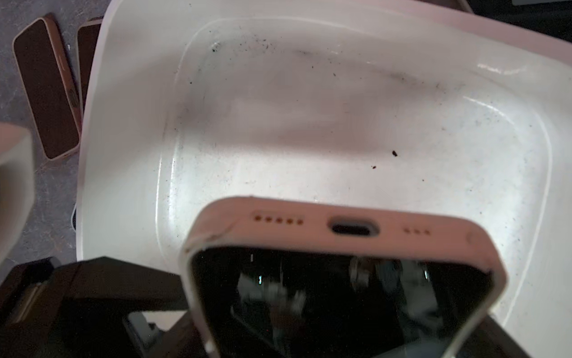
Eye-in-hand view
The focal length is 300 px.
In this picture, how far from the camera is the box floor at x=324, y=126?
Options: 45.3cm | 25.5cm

25.5cm

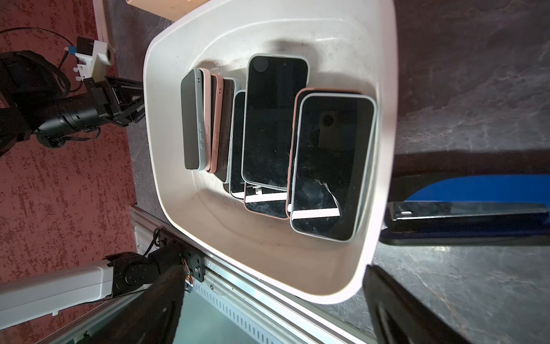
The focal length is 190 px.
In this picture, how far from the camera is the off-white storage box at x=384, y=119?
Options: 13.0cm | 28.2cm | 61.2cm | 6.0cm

13.0cm

